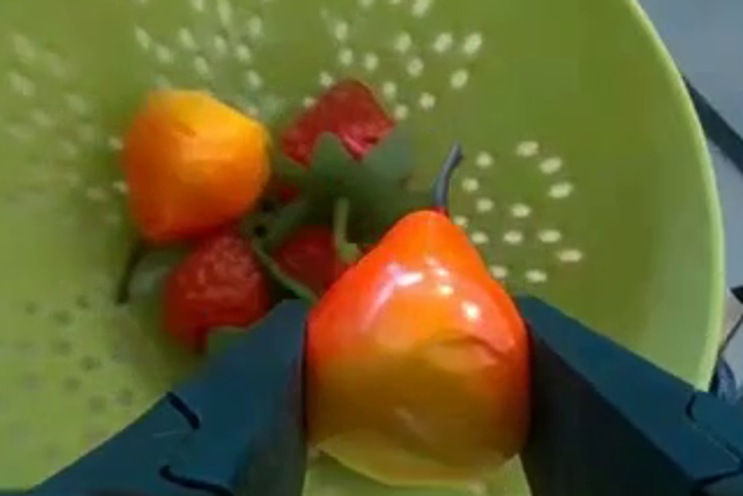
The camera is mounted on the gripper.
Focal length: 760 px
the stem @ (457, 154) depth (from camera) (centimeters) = 18.0
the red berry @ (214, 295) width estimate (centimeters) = 2.2
